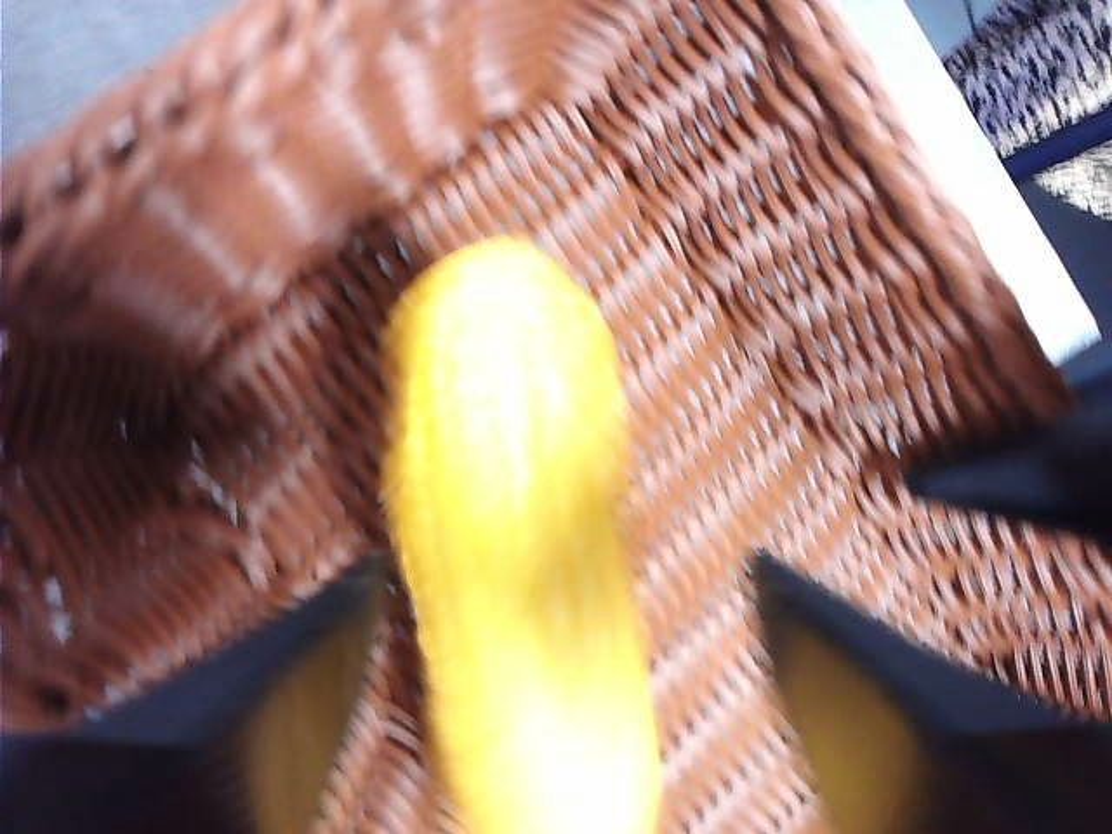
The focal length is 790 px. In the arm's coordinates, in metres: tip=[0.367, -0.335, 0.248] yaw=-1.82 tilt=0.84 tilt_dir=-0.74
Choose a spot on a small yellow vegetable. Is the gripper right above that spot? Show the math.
Small yellow vegetable: at (513, 523)
Going straight down, the gripper lands at: (457, 613)
Offset right in the image ~ 0.008 m
Offset up in the image ~ 0.020 m
Image right, in the arm's axes = (cos(yaw), sin(yaw)) = (cos(-1.82), sin(-1.82)) = (-0.247, -0.969)
Image up, in the arm's axes = (-sin(yaw), cos(yaw)) = (0.969, -0.247)
Move = offset right * image right + offset up * image up = 0.008 * (-0.247, -0.969) + 0.020 * (0.969, -0.247) = (0.017, -0.013) m
Goal = tip + move = (0.367, -0.335) + (0.017, -0.013) = (0.384, -0.348) m
Length of the move = sqrt(0.017**2 + (-0.013)**2) = 0.021 m
Lined up (within 0.02 m)? 0.021 >= 0.02, so no
